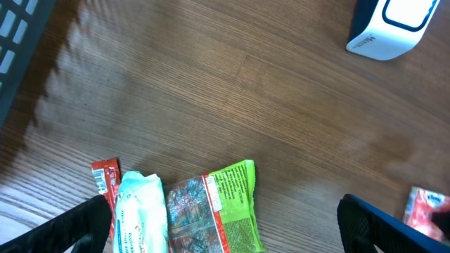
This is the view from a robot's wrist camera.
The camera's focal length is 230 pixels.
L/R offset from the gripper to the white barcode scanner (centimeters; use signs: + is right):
+23.5
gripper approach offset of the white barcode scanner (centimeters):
28.3
